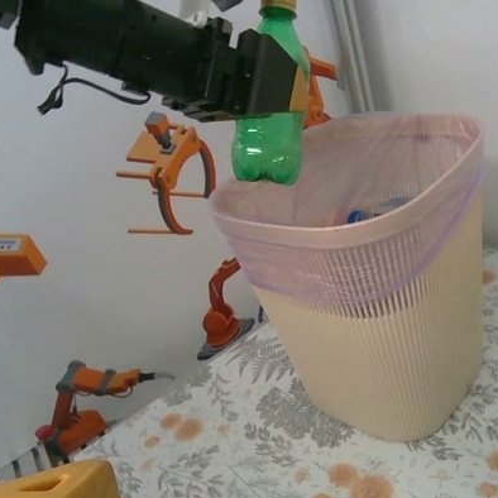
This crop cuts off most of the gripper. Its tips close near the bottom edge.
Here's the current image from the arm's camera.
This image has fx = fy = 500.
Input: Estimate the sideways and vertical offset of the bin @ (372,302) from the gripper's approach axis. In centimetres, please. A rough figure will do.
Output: 5 cm to the right, 12 cm down
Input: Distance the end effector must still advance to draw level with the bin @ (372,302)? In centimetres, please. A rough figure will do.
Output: approx. 33 cm
